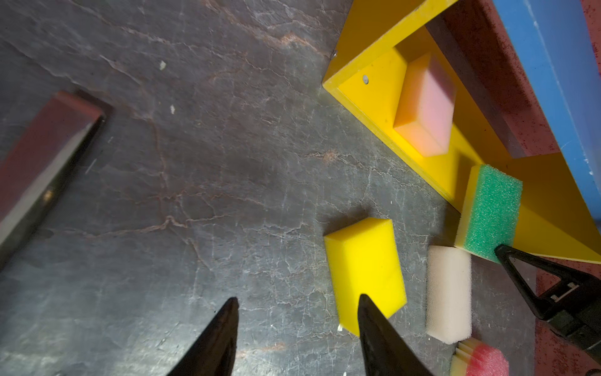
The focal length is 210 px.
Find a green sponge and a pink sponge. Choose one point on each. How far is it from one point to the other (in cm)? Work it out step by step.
Green sponge: pixel (493, 195), depth: about 29.4 cm
Pink sponge: pixel (479, 359), depth: about 30.0 cm
Difference in the image plane: about 21.9 cm
Depth difference = 30.0 - 29.4 = 0.6 cm
Distance = sqrt(difference in the image plane^2 + depth difference^2) = sqrt(21.9^2 + 0.6^2) = 21.9 cm
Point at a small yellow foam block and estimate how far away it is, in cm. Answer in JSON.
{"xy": [364, 263], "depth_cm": 19.3}
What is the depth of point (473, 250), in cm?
28.4
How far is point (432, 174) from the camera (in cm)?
30.2
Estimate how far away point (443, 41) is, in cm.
37.0
